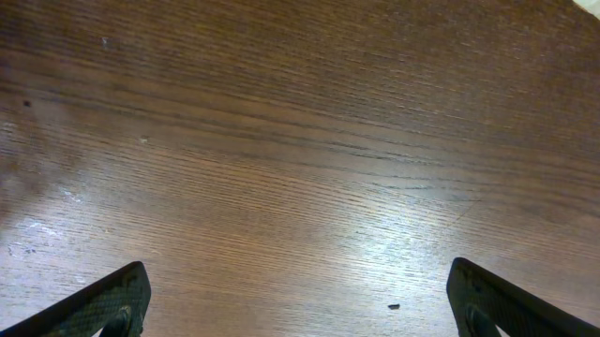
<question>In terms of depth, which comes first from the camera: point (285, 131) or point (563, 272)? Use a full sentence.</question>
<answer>Depth-wise, of point (285, 131) and point (563, 272), the nearer is point (285, 131).</answer>
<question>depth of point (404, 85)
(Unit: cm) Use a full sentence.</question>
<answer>Point (404, 85) sits 14.7 centimeters from the camera.</answer>
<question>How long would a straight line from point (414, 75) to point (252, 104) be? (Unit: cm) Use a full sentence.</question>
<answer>distance from point (414, 75) to point (252, 104) is roughly 7.9 centimeters</answer>
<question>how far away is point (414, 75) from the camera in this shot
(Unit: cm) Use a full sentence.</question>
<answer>Point (414, 75) has a depth from the camera of 14.6 centimeters.</answer>
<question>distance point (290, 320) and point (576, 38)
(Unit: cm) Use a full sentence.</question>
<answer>The vector from point (290, 320) to point (576, 38) has a length of 23.3 centimeters.</answer>
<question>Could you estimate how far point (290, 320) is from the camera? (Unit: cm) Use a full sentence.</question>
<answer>In camera coordinates, point (290, 320) has a depth of 22.0 centimeters.</answer>
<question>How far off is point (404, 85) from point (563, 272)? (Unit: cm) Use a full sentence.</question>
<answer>Going straight from point (563, 272) to point (404, 85) covers 19.1 centimeters.</answer>
